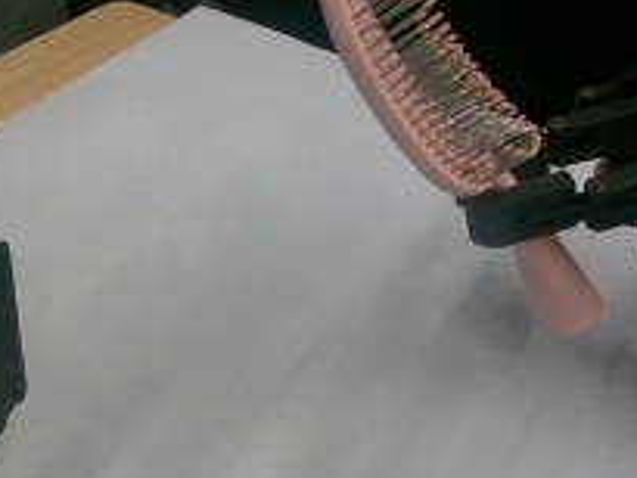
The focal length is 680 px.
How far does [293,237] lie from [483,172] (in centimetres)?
18.7

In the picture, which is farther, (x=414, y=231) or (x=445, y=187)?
(x=414, y=231)

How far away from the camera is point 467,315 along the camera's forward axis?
380 millimetres

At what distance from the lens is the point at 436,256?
411mm

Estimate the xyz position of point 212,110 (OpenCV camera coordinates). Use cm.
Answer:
(-7.8, -9.5, 49.6)

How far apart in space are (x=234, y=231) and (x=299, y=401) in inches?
4.86

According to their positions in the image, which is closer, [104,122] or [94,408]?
[94,408]

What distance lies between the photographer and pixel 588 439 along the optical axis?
0.332m

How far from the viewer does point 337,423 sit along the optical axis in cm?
32.1

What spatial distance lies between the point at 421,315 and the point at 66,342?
188 mm

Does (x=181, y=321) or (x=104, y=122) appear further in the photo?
(x=104, y=122)

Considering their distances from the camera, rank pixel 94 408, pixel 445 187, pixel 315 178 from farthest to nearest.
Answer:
pixel 315 178, pixel 94 408, pixel 445 187

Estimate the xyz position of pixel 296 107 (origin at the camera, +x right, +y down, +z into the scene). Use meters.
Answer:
(-0.017, -0.099, 0.510)

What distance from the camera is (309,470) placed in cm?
30.2

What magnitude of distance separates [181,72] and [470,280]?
282mm

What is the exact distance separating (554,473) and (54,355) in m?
0.246

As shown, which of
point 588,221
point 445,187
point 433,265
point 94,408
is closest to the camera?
point 445,187

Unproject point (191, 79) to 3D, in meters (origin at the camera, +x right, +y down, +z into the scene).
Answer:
(-0.100, -0.125, 0.523)

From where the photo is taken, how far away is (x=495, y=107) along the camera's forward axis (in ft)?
0.768

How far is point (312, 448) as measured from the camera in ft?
1.017

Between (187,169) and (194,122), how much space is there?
54mm

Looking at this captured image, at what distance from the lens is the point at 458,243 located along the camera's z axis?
0.423 m

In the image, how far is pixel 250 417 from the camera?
0.317m
